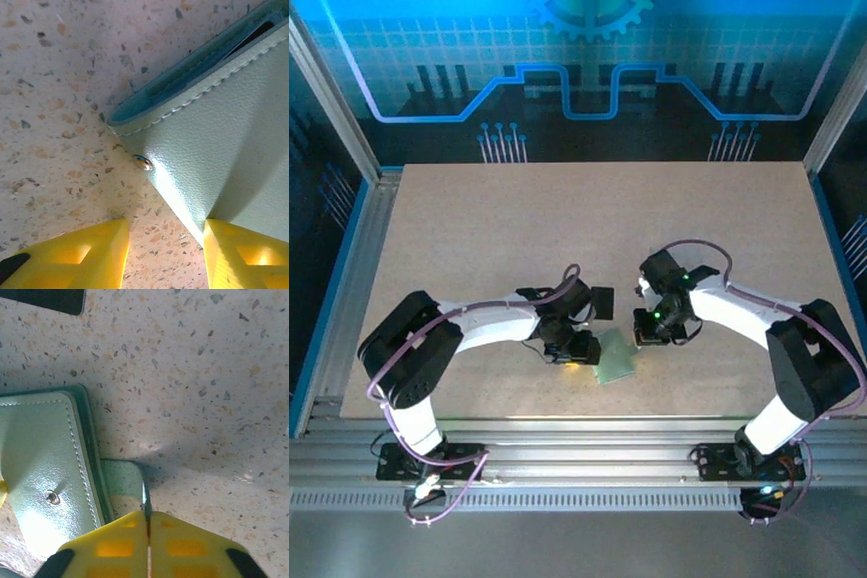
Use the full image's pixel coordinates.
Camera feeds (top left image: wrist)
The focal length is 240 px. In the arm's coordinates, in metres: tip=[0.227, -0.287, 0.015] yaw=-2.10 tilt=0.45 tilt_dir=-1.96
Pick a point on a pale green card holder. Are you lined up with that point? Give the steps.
Pale green card holder: at (251, 120)
Where the gripper would land: (158, 221)
Error right in the picture ≈ 0.023 m
Error up in the picture ≈ 0.046 m
Picture right, in the arm's axes = (cos(yaw), sin(yaw)) = (cos(-2.10), sin(-2.10)) = (-0.505, -0.863)
Picture up, in the arm's axes = (-sin(yaw), cos(yaw)) = (0.863, -0.505)
Move = error right × picture right + error up × picture up = 0.023 × (-0.505, -0.863) + 0.046 × (0.863, -0.505) = (0.028, -0.043) m
Target = tip + move = (0.227, -0.287) + (0.028, -0.043) = (0.255, -0.330) m
Length of the move = √(0.028² + (-0.043)²) = 0.051 m
Lined up (within 0.02 m)? 0.051 ≥ 0.02, so no
